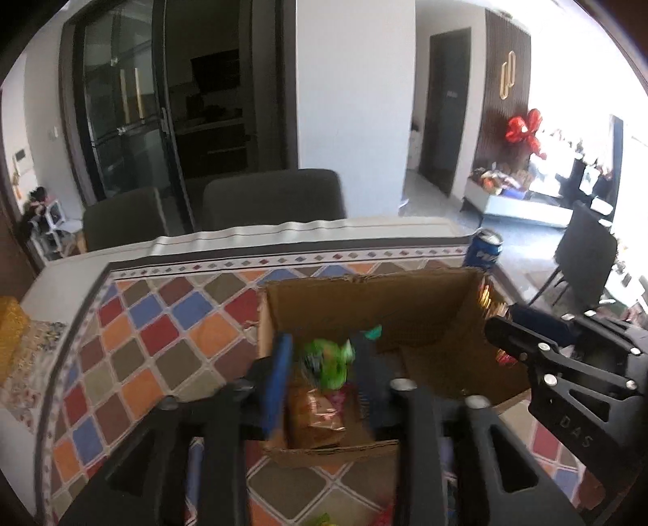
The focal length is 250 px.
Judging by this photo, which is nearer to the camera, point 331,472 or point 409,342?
point 331,472

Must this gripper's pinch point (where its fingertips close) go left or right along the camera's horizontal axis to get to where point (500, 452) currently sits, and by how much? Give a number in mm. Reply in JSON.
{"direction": "right", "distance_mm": 53}

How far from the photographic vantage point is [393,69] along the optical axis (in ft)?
2.903

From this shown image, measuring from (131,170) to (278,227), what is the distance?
1383 mm

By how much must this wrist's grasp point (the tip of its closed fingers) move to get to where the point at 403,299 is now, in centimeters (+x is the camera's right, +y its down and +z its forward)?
(8.5, -1.0, 11.7)

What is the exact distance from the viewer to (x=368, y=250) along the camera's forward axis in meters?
0.513

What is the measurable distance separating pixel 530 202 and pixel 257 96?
2.589 meters

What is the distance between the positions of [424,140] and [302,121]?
2580 millimetres

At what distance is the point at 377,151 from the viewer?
3.922ft

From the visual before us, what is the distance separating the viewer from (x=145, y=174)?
119.9 cm

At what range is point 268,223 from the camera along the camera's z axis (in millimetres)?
610

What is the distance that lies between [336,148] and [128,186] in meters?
1.378

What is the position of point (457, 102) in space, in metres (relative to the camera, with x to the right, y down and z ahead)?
(1.568, -1.999, 2.038)

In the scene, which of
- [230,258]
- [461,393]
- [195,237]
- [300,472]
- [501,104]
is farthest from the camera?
[501,104]

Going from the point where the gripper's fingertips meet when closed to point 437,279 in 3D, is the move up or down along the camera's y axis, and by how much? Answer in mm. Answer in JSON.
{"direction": "up", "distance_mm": 30}

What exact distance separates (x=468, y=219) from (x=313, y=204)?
221.7 centimetres

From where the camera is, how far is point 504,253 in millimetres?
1746

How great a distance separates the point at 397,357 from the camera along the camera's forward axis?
31.2 cm

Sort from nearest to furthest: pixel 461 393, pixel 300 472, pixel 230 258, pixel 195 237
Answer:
pixel 300 472 → pixel 461 393 → pixel 230 258 → pixel 195 237

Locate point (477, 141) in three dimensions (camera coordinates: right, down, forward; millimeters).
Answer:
(1499, -1290, 1791)

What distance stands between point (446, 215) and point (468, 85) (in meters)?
1.468

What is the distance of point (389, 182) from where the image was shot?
132.7 cm

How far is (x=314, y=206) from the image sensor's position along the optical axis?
24.11 inches

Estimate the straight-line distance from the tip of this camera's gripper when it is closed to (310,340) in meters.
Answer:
0.156

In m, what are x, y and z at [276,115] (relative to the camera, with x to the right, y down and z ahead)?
(-0.248, -0.886, 1.158)

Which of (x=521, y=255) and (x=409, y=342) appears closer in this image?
(x=409, y=342)

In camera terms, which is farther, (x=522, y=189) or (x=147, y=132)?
(x=522, y=189)
